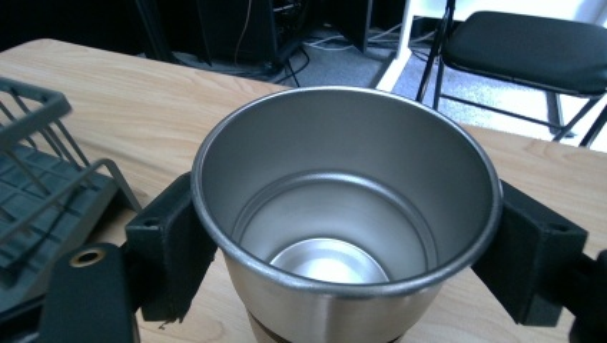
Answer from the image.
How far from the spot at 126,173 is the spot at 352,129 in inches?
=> 8.9
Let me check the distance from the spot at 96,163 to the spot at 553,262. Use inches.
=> 8.3
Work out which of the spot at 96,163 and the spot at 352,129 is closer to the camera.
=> spot at 352,129
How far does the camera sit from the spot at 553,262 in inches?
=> 2.5
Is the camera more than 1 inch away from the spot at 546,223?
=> yep
